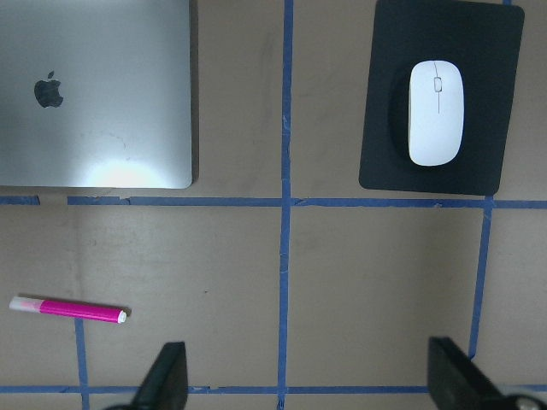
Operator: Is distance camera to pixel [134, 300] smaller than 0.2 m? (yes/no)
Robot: No.
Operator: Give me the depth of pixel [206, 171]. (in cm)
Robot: 45.0
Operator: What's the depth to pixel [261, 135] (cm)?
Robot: 44.5
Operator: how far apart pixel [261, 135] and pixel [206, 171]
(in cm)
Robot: 7.4
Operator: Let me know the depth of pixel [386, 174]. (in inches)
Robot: 17.9
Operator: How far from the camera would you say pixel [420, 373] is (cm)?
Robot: 50.1
